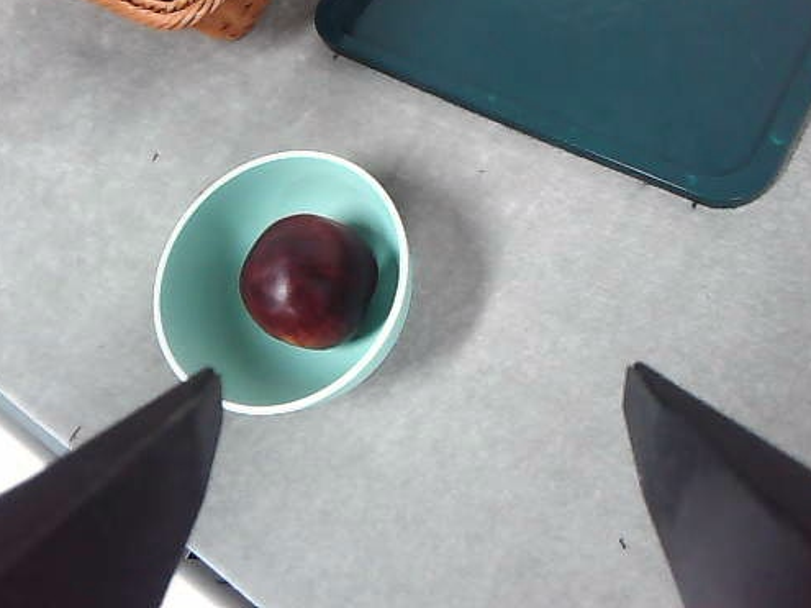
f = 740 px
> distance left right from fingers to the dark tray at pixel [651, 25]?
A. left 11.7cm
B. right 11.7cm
B
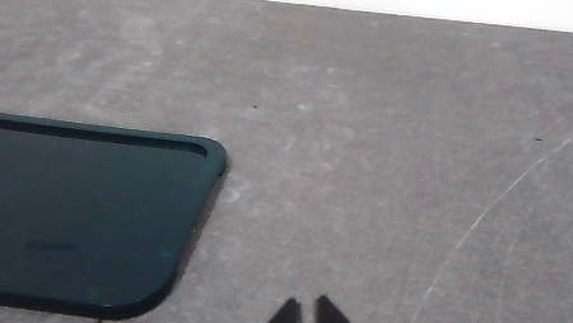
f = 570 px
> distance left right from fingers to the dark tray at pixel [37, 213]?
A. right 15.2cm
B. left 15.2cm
B
